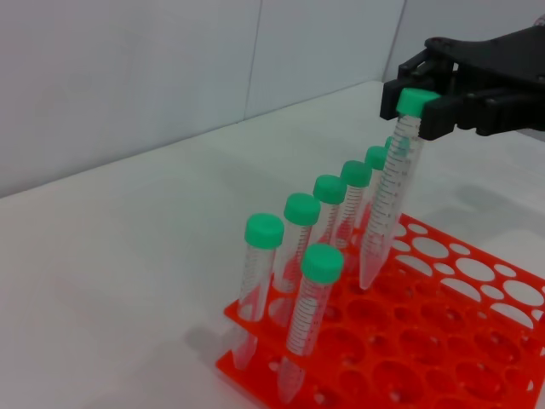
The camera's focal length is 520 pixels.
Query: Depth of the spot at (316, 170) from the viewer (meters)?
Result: The depth is 0.611 meters.
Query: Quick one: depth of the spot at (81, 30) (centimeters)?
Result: About 45.7 centimeters from the camera.
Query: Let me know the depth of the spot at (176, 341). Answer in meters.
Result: It's 0.357 meters away.
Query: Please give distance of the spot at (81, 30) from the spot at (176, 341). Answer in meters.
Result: Close to 0.285 meters.
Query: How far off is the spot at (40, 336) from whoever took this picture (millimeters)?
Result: Roughly 341 millimeters from the viewpoint.
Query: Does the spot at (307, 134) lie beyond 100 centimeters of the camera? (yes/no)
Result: No.
